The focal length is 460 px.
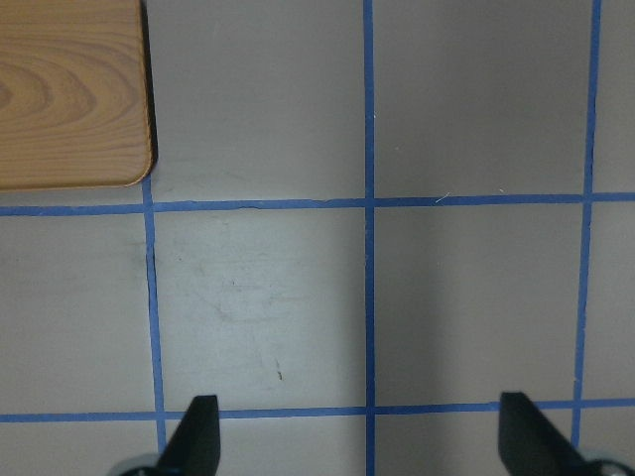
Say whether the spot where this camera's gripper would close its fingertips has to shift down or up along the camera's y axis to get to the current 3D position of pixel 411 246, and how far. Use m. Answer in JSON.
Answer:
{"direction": "up", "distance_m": 0.048}

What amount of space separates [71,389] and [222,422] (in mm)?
175

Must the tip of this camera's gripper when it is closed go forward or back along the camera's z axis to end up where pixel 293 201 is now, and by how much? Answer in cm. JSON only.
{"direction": "forward", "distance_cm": 33.8}

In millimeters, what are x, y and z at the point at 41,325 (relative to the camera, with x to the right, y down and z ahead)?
(-313, 99, 511)

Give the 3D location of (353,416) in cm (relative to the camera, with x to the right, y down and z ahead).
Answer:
(3.7, 20.6, 52.9)

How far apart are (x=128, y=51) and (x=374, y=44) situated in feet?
0.843

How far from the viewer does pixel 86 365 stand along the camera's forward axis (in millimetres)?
517

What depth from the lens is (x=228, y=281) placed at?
50.9cm

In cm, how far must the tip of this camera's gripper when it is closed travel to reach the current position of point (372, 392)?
38.8

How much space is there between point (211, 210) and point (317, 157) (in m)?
0.128

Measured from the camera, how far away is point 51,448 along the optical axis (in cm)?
52.7

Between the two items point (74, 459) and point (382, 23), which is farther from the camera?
point (74, 459)

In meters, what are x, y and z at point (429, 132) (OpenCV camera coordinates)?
(0.115, -0.113, 0.495)

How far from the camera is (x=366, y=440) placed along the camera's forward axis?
1.748ft

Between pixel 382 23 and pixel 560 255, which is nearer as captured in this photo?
pixel 382 23

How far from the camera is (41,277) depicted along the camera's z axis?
50.5cm

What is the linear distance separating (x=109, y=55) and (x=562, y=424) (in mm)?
650

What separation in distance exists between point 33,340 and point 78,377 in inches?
2.55

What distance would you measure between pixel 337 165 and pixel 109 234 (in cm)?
26.0

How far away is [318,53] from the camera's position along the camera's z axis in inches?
19.03

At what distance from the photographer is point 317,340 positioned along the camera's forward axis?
51.8 centimetres

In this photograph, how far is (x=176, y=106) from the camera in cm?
48.7

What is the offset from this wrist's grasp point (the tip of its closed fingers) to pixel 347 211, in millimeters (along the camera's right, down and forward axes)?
(16, -86, 342)

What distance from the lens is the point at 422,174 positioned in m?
0.499
